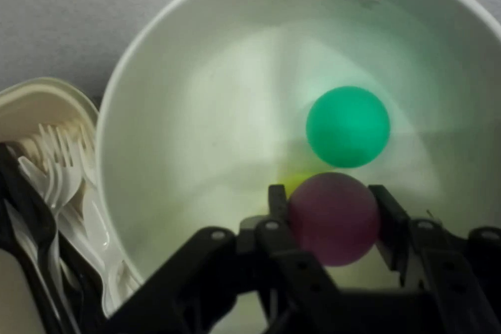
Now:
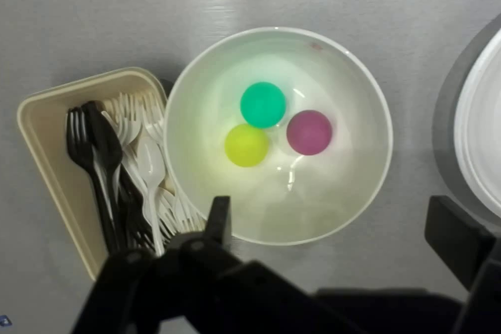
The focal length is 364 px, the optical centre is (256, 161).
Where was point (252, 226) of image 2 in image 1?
hidden
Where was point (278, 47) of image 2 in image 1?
[292, 8]
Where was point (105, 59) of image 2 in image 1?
[14, 75]
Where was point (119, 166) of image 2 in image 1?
[57, 237]
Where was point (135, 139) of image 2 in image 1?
[78, 194]
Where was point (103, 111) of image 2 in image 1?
[20, 158]
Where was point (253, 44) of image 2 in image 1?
[246, 6]
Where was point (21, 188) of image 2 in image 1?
out of view
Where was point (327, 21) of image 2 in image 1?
out of view
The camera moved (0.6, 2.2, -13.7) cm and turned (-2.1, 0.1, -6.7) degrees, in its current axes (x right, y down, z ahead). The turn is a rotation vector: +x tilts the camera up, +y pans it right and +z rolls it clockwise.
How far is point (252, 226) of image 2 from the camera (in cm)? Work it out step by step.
Same point in image 1: hidden, so can't triangulate
Depth ~ 32.7 cm
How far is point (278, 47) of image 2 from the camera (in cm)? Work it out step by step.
Same point in image 1: (292, 8)
Lens distortion: small
With the camera's turn undone = (292, 8) rotated by (2.1, -0.1, 6.7) degrees = (311, -3)
Shift in y = -3 - 47 = -50 px
Pixels from centre = -3 - 161 = -164 px
Depth = (focal length * move down - pixels from centre * move ahead) / shift = (364 * 2.2 - (-164) * (-13.7)) / (-50) = (800.8 - 2246.8) / (-50) = -1446 / (-50) = 28.9 cm
